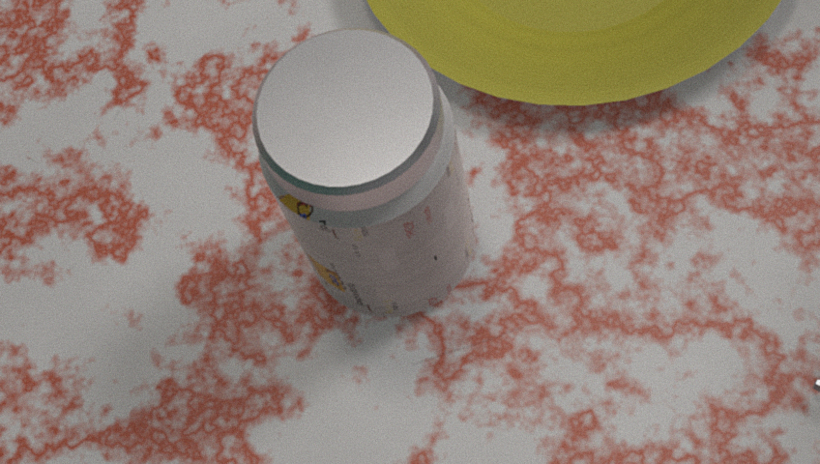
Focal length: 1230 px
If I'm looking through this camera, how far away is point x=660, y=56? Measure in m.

0.470m

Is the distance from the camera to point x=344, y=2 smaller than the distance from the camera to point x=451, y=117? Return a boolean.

False

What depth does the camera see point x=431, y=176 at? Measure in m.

0.377m

